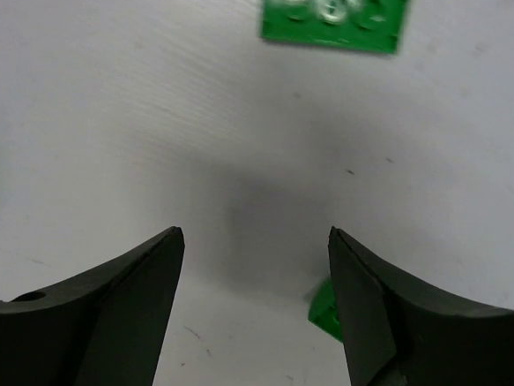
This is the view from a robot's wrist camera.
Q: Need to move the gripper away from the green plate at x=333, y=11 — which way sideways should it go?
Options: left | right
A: left
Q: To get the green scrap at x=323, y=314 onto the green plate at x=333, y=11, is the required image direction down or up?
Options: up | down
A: up
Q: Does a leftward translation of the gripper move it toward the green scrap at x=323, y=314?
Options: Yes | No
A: No
